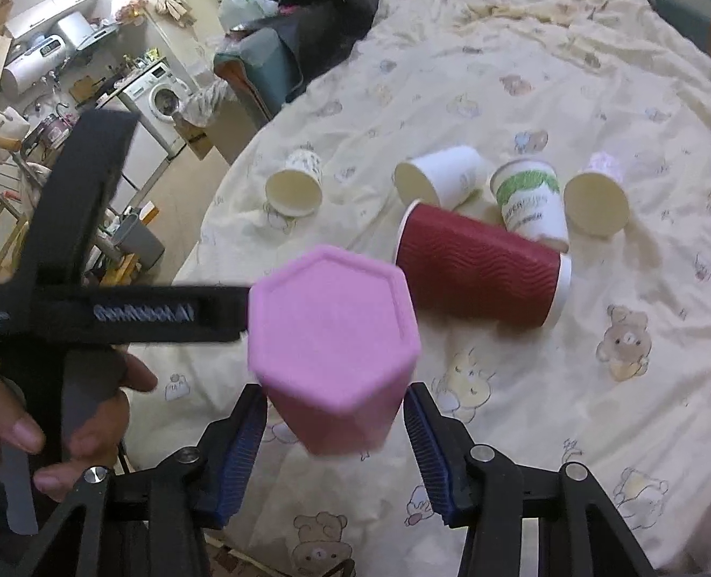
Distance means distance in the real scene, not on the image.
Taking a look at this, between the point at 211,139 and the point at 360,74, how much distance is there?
637mm

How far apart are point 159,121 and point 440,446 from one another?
303.5 centimetres

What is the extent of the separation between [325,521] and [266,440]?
8.0 cm

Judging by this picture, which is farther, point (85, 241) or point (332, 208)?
point (332, 208)

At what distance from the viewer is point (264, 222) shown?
411mm

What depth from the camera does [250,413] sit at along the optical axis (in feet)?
0.299

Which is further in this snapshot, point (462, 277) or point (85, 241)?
point (462, 277)

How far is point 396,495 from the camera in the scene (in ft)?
0.642

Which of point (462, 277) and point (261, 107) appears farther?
point (261, 107)

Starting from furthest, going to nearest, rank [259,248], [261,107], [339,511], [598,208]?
[261,107] → [259,248] → [598,208] → [339,511]

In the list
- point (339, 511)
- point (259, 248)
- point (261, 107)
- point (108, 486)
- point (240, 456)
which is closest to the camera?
point (108, 486)

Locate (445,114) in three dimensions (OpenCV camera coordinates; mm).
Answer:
(139, -262, 439)

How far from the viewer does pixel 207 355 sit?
0.917 ft

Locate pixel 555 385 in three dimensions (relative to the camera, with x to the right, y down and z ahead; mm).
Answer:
(150, 69, 206)

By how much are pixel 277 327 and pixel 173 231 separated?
1.815m

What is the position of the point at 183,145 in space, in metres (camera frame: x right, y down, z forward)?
(-1.480, -1.277, 2.432)

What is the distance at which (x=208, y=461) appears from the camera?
7.0 centimetres

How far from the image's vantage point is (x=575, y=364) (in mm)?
209

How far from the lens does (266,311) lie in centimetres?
8.6

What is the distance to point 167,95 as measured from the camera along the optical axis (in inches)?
85.68

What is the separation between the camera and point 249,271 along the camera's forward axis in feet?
1.232

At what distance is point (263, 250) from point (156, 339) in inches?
12.40

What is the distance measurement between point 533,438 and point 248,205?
418 millimetres
